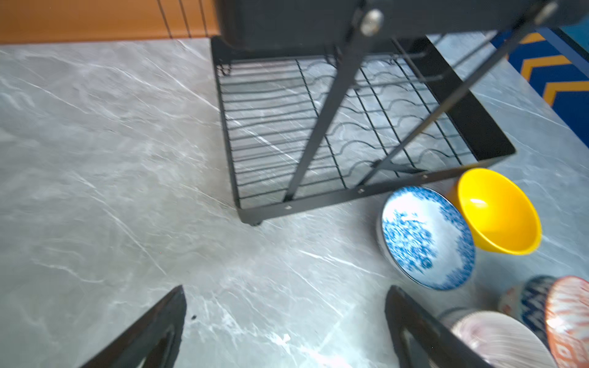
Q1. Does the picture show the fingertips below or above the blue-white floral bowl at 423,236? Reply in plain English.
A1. The fingertips appear below the blue-white floral bowl at 423,236 in the picture.

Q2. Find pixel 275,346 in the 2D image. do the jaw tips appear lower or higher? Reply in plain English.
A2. The jaw tips are higher in the 2D image.

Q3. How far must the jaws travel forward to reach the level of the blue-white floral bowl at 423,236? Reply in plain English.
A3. In the gripper's forward direction, the gap from the tips to the blue-white floral bowl at 423,236 measures 16.0 cm.

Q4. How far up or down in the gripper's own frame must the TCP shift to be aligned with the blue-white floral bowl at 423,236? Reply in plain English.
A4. The gripper's vertical error to the blue-white floral bowl at 423,236, expressed in its own frame, is 10.7 cm down.

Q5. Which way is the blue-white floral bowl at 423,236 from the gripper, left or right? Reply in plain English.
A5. Relative to the end effector, the blue-white floral bowl at 423,236 falls on the right.

